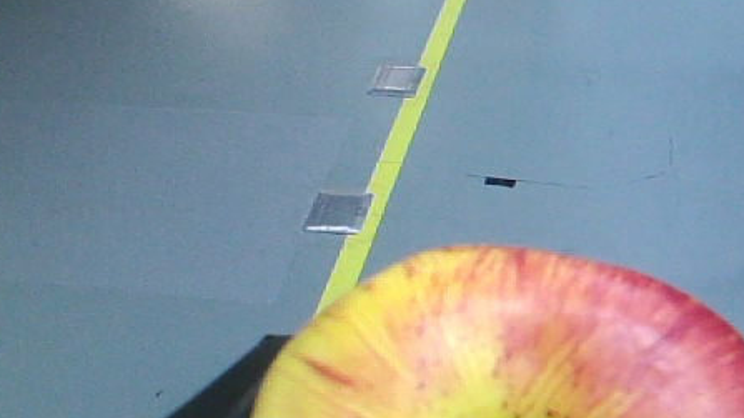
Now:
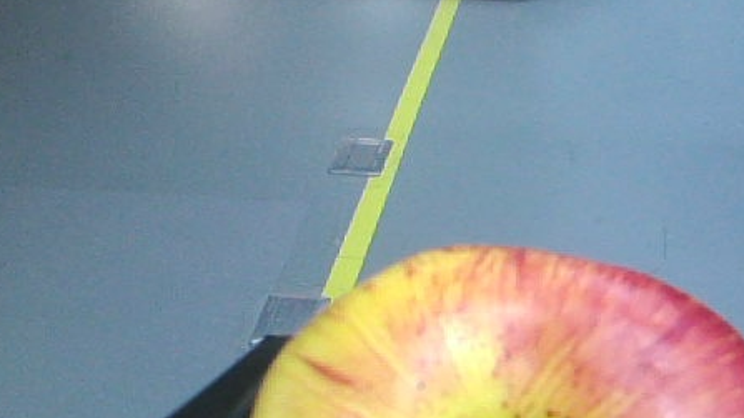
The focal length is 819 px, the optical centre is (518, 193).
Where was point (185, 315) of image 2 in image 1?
[243, 208]
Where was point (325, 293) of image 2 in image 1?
[368, 190]
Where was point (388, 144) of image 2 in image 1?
[421, 70]
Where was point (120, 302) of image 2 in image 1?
[185, 197]
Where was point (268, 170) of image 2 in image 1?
[312, 92]
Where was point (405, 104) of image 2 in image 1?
[435, 37]
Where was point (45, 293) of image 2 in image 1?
[117, 190]
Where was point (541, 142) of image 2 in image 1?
[560, 69]
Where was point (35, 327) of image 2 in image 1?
[110, 217]
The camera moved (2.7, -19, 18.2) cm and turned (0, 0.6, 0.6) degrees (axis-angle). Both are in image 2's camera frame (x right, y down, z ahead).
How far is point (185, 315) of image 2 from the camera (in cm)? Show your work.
In image 1: (243, 208)
Lens distortion: small
With the camera's turn undone = (243, 208) rotated by (0, -0.6, -0.6) degrees = (234, 211)
Parallax in y = 211 − 315 = -104 px
Pixels from centre = 211 − 193 = 18 px
Depth = (focal length × move down − pixels from centre × move ahead) ÷ parallax = (819 × (-19) − 18 × 18.2) ÷ (-104) = (-15561 − 327.6) ÷ (-104) = -15888.6 ÷ (-104) = 152.8 cm
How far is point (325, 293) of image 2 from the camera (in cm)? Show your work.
In image 1: (368, 190)
Lens distortion: small
With the camera's turn undone = (368, 190) rotated by (0, -0.6, -0.6) degrees = (359, 192)
Parallax in y = 192 − 293 = -101 px
Pixels from centre = 192 − 193 = -1 px
Depth = (focal length × move down − pixels from centre × move ahead) ÷ parallax = (819 × (-19) − (-1) × 18.2) ÷ (-101) = (-15561 − (-18.2)) ÷ (-101) = -15542.8 ÷ (-101) = 153.9 cm
